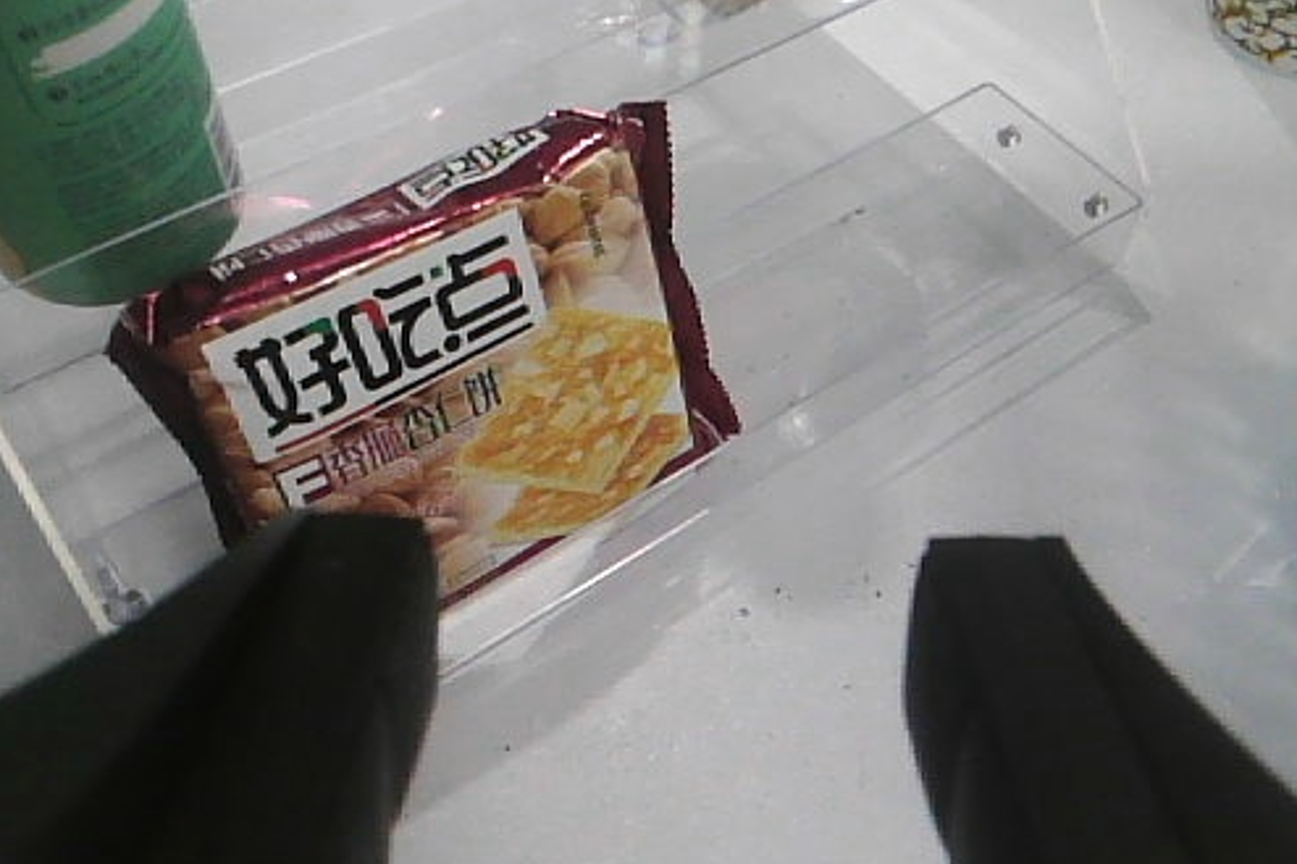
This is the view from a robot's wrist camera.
Input: Which border of the frame, right or left, lies furthest from the snack packet at (x=439, y=389)?
Output: right
Input: If a detector's box slid from the bottle at (x=19, y=6) onto the snack packet at (x=439, y=389) by mistake, did it slide right or left?
Output: right
